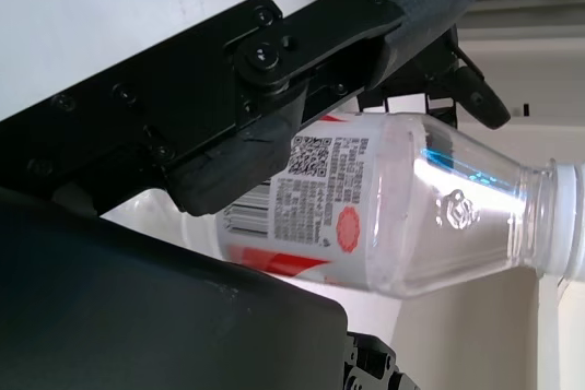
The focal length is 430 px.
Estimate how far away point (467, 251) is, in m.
0.111
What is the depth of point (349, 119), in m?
0.123
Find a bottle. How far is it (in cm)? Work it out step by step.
Position in the image: (460, 197)
Edge pixels: (414, 295), (447, 125)
Apparent size = √((447 - 414)² + (295 - 125)²) = 173 px
Real size ≈ 4.8 cm
Depth = focal length · real size / apparent size = 430 · 4.8 / 173 = 11.9 cm
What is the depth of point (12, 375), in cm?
4.5
